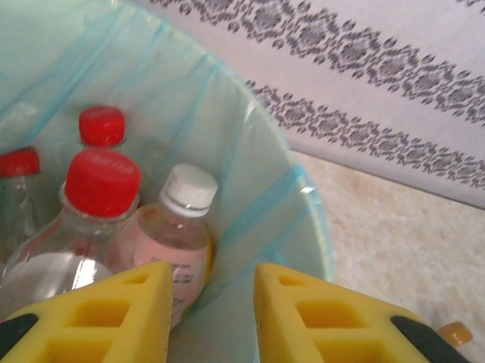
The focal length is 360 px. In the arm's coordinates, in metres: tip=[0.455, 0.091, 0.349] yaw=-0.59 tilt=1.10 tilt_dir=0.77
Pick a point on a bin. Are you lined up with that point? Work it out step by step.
Bin: pixel (244, 156)
Going straight down, the gripper lands at: (84, 360)
Error right in the picture ≈ 0.042 m
Error up in the picture ≈ 0.086 m
Picture right, in the arm's axes = (cos(yaw), sin(yaw)) = (cos(-0.59), sin(-0.59)) = (0.831, -0.556)
Picture up, in the arm's axes = (-sin(yaw), cos(yaw)) = (0.556, 0.831)
Move = error right × picture right + error up × picture up = 0.042 × (0.831, -0.556) + 0.086 × (0.556, 0.831) = (0.083, 0.048) m
New position = tip + move = (0.455, 0.091) + (0.083, 0.048) = (0.538, 0.139) m
Length of the move = √(0.083² + 0.048²) = 0.096 m
Lined up (within 0.02 m)? 0.096 ≥ 0.02, so no
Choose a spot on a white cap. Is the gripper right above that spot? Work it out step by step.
White cap: pixel (191, 189)
Going straight down, the gripper lands at: (84, 360)
Error right in the picture ≈ 0.020 m
Error up in the picture ≈ 0.071 m
Picture right, in the arm's axes = (cos(yaw), sin(yaw)) = (cos(-0.59), sin(-0.59)) = (0.831, -0.556)
Picture up, in the arm's axes = (-sin(yaw), cos(yaw)) = (0.556, 0.831)
Move = error right × picture right + error up × picture up = 0.020 × (0.831, -0.556) + 0.071 × (0.556, 0.831) = (0.056, 0.048) m
New position = tip + move = (0.455, 0.091) + (0.056, 0.048) = (0.511, 0.139) m
Length of the move = √(0.056² + 0.048²) = 0.074 m
Lined up (within 0.02 m)? 0.074 ≥ 0.02, so no
